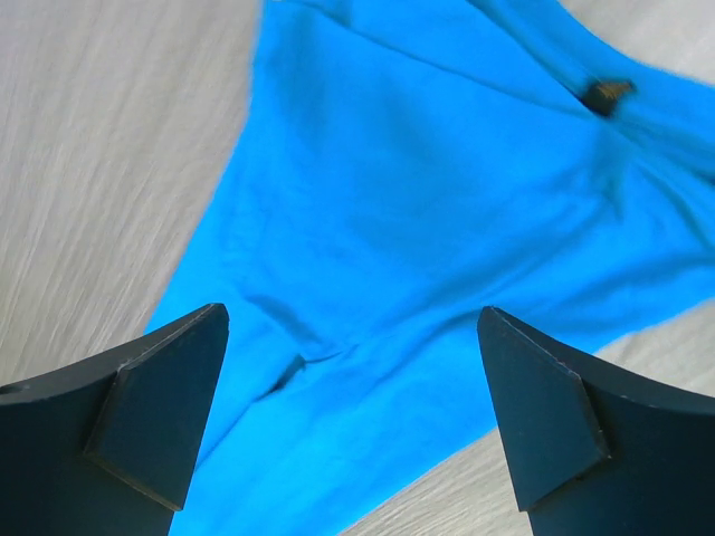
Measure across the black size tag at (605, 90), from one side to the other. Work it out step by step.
Physical span ≈ 1.3 cm
Opposite edges: (595, 81), (617, 102)
Apparent span = √((617 − 595)² + (102 − 81)²) = 30 px
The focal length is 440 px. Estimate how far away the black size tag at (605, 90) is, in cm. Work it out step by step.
Distance from the camera = focal length × physical span / apparent span = 440 × 1.3 / 30 = 19.1 cm
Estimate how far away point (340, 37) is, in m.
0.219
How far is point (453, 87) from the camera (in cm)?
21.2
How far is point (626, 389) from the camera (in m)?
0.080
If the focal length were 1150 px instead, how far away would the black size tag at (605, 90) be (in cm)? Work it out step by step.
Distance from the camera = focal length × physical span / apparent span = 1150 × 1.3 / 30 = 49.8 cm
